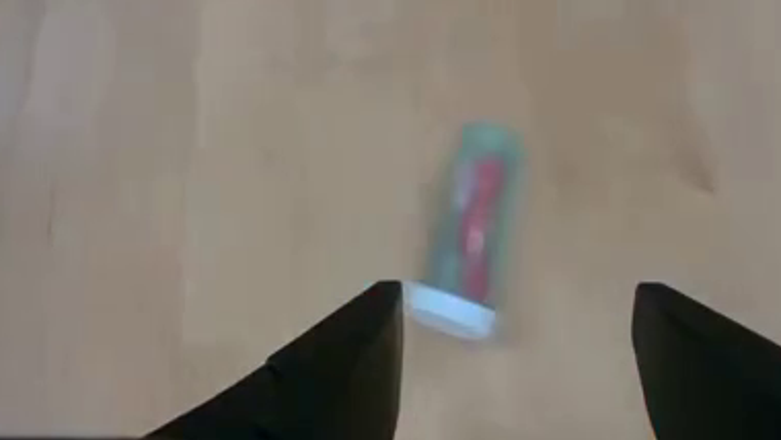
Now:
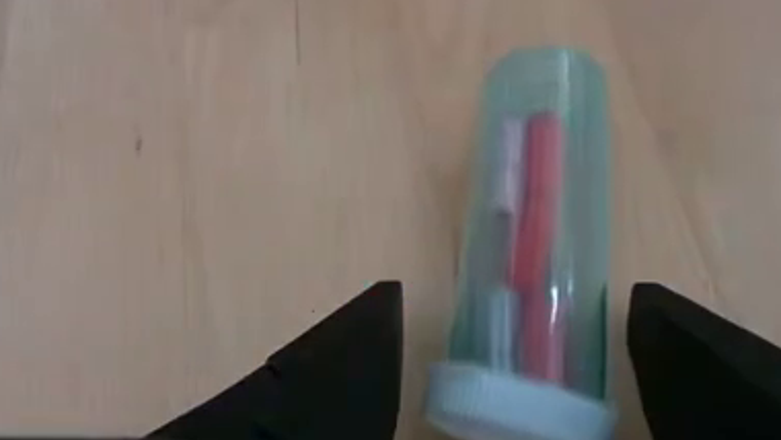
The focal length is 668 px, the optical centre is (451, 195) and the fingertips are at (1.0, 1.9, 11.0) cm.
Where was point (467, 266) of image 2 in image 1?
[435, 240]
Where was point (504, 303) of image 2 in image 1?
[452, 260]
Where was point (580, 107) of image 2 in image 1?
[500, 155]
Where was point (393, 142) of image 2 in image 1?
[406, 168]
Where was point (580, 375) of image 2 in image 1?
[486, 296]
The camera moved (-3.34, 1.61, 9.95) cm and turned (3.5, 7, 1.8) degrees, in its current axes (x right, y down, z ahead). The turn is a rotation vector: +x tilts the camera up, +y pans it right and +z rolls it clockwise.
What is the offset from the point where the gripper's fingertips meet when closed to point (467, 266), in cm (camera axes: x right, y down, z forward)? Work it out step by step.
In image 1: (435, 240)
Lens distortion: small
Corrected for the turn = (435, 240) rotated by (-3.5, -7, -1.8) degrees = (354, 284)
Disparity in x = 354 - 467 = -113 px
Pixels from centre = 354 - 451 = -97 px
Depth = (focal length · move right - pixels from centre · move ahead) / disparity = (668 · (-3.34) - (-97) · 9.95) / (-113) = (-2231.12 - (-965.15)) / (-113) = -1265.97 / (-113) = 11.2 cm
Right of the camera = (x - centre x) · depth / focal length = (467 - 451) · 11.2 / 668 = 0.3 cm
Down from the camera = (y - centre y) · depth / focal length = (266 - 195) · 11.2 / 668 = 1.2 cm
From the fingertips = (right, down, depth) - fingertips = (0.3, 1.2, 11.2) - (1.0, 1.9, 11.0) = (-0.7, -0.7, 0.2) cm
If I closed now, would that point be between the fingertips? yes
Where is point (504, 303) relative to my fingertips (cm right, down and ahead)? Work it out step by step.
In image 1: (452, 260)
Lens distortion: small
Corrected for the turn = (452, 260) rotated by (-3.5, -7, -1.8) degrees = (372, 303)
Disparity in x = 372 - 504 = -132 px
Pixels from centre = 372 - 451 = -79 px
Depth = (focal length · move right - pixels from centre · move ahead) / disparity = (668 · (-3.34) - (-79) · 9.95) / (-132) = (-2231.12 - (-786.05)) / (-132) = -1445.07 / (-132) = 10.9 cm
Right of the camera = (x - centre x) · depth / focal length = (504 - 451) · 10.9 / 668 = 0.9 cm
Down from the camera = (y - centre y) · depth / focal length = (303 - 195) · 10.9 / 668 = 1.8 cm
From the fingertips = (right, down, depth) - fingertips = (0.9, 1.8, 10.9) - (1.0, 1.9, 11.0) = (-0.1, -0.1, -0.1) cm
If I closed now, would that point be between the fingertips? yes
